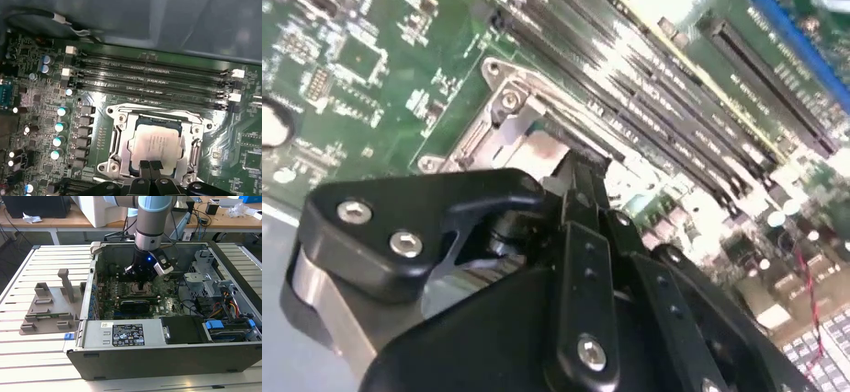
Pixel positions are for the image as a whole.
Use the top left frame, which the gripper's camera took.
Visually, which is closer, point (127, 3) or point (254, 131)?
point (127, 3)

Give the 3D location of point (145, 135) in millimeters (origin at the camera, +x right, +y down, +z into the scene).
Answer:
(13, 35, 174)

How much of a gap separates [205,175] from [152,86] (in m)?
0.099

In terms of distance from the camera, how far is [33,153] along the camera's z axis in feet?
0.625

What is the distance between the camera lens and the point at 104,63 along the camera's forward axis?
183 mm

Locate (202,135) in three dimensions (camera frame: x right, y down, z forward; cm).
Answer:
(6.6, 3.5, 17.2)

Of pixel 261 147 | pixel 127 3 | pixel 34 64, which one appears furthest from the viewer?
pixel 34 64

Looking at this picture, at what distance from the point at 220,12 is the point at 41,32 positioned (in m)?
0.151

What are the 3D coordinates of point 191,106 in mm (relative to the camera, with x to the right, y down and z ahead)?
(57, 9, 176)

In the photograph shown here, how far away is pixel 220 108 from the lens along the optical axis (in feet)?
0.562

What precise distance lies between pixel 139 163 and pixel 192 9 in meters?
0.135

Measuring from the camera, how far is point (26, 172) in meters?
0.192

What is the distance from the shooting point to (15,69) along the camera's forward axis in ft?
0.626

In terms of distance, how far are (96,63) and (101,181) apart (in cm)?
11.6

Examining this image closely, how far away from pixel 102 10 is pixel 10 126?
0.143 meters

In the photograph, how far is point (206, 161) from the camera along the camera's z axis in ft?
0.577

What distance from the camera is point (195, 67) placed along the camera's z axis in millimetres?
175

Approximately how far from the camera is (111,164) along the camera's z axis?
17.8cm

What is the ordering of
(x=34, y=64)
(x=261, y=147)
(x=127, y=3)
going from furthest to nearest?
(x=34, y=64), (x=261, y=147), (x=127, y=3)

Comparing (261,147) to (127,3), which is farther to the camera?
(261,147)

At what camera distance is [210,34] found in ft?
0.415

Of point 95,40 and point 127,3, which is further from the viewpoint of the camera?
point 95,40

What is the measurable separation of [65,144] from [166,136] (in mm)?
100
